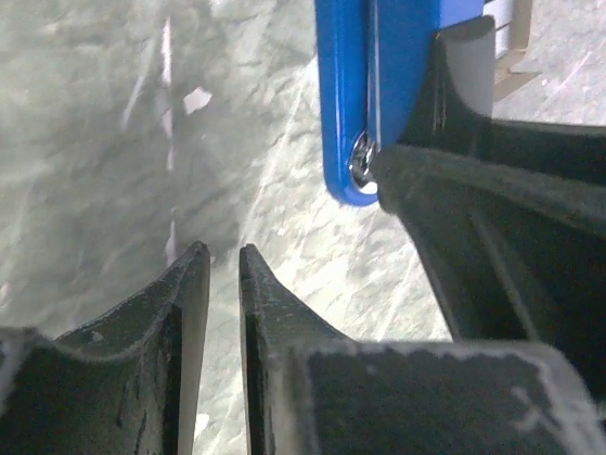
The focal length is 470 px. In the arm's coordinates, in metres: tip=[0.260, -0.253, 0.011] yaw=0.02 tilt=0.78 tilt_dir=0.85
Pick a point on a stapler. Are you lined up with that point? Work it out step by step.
Stapler: pixel (369, 42)
Where the gripper would land if lowered vertically: (210, 243)
Error right in the picture: about 0.047 m
Error up in the picture: about 0.063 m
Picture right, in the arm's axes = (cos(yaw), sin(yaw)) = (cos(0.02), sin(0.02)) = (1.000, 0.020)
Picture up, in the arm's axes = (-sin(yaw), cos(yaw)) = (-0.020, 1.000)
Move = error right * picture right + error up * picture up = 0.047 * (1.000, 0.020) + 0.063 * (-0.020, 1.000) = (0.046, 0.064) m
New position = tip + move = (0.260, -0.253) + (0.046, 0.064) = (0.306, -0.189) m
Length of the move = sqrt(0.046^2 + 0.064^2) = 0.079 m
Lined up (within 0.02 m)? 0.079 >= 0.02, so no
